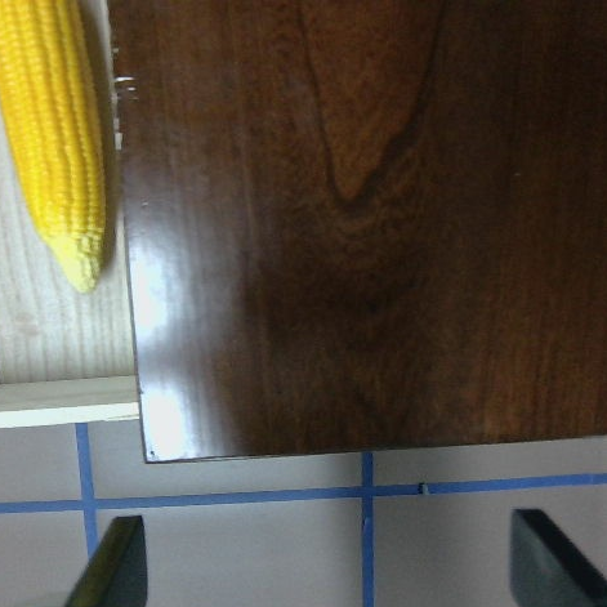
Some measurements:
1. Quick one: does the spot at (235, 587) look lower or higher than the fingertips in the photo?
Lower.
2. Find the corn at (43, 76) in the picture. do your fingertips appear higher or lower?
Lower.
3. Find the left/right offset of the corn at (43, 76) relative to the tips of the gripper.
13.1 cm to the left.
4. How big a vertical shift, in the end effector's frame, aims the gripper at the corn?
15.9 cm up.
